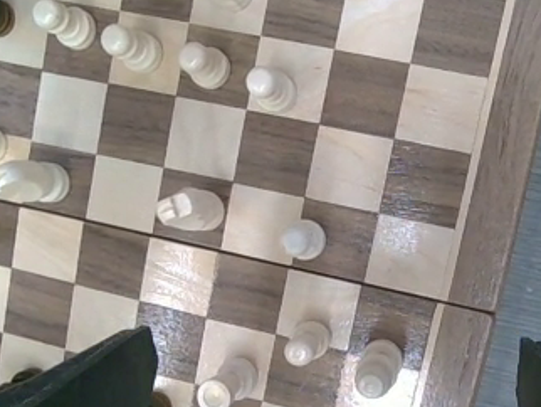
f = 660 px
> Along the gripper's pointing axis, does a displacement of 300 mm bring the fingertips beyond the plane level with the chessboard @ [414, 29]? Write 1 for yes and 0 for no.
1
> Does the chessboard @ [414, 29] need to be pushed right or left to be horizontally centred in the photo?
Left.
